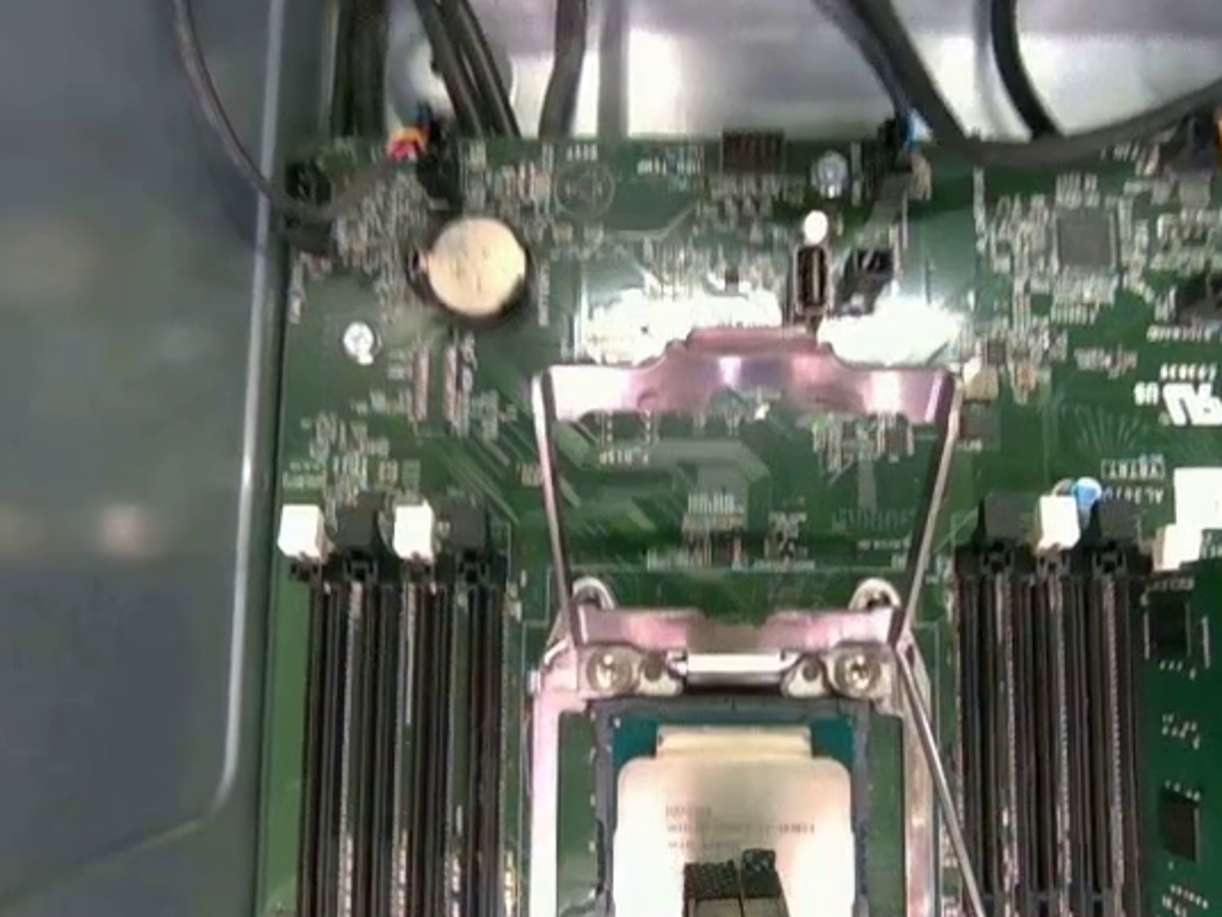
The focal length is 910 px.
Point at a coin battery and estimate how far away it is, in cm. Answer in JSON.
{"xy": [475, 263], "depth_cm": 17.8}
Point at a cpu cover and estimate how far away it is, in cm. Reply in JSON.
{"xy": [744, 370], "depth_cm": 12.5}
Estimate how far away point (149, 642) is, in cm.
14.3
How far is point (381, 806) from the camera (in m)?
0.170
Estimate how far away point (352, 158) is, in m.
0.186
